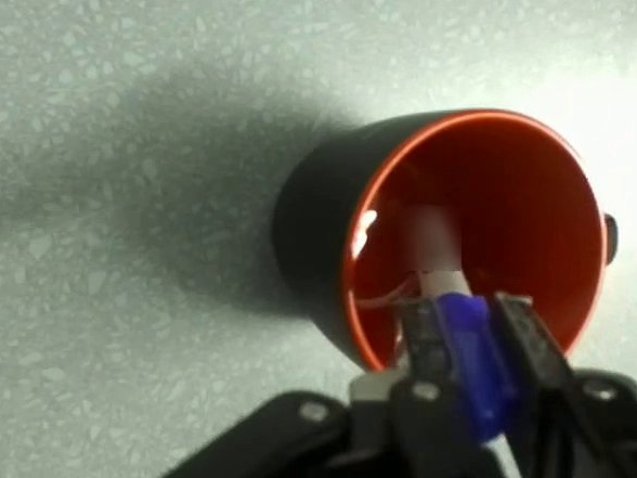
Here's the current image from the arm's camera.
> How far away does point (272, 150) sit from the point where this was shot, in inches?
Roughly 11.4 in.
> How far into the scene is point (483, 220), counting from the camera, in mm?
Roughly 283 mm.
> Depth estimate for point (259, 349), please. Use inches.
Roughly 11.7 in.
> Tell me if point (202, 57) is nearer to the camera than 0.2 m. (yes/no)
No.
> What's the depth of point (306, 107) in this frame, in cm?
Roughly 29.1 cm.
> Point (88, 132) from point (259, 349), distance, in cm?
Roughly 10.0 cm.
